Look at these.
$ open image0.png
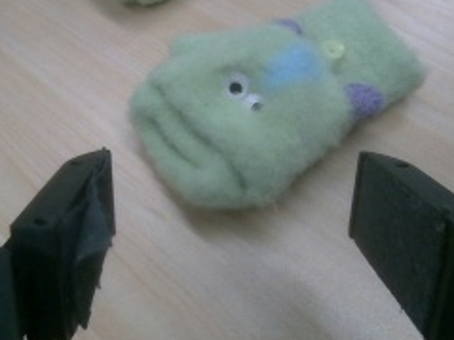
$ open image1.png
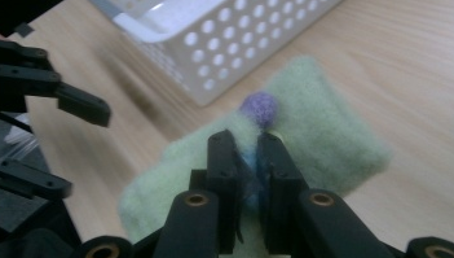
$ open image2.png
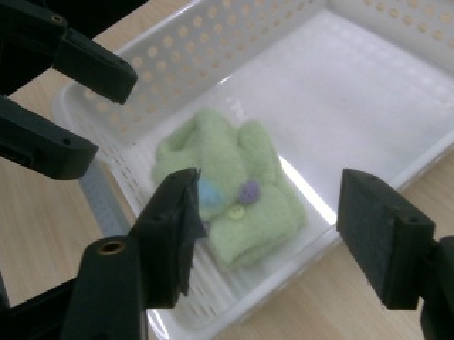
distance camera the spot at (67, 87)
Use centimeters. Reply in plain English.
Looks like 24.4 cm.
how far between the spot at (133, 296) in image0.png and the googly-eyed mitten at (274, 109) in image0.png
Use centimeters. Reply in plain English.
roughly 8.1 cm
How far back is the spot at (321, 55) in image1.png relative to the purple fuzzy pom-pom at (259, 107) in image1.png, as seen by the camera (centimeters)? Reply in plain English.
By about 14.7 cm.
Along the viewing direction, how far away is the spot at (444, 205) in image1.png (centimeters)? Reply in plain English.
About 16.3 cm.
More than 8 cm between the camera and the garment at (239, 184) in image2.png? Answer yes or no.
Yes
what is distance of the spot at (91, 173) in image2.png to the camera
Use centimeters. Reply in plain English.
Somewhere near 19.2 cm.
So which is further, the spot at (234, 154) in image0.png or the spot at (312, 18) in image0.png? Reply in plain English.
The farther one is the spot at (312, 18) in image0.png.
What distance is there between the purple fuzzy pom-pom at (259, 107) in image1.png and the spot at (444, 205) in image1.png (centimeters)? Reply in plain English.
roughly 13.7 cm
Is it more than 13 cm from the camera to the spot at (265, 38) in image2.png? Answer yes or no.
Yes
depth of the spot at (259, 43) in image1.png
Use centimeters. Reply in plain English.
Somewhere near 23.9 cm.
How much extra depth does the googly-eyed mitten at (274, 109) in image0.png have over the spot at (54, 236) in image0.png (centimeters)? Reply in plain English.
Depth difference is 8.2 cm.
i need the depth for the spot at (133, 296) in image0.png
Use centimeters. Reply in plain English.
It's roughly 14.0 cm from the lens.
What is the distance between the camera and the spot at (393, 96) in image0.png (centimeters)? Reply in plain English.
That's 17.0 cm.
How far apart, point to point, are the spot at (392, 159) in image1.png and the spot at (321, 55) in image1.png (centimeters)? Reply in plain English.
Somewhere around 10.9 cm.
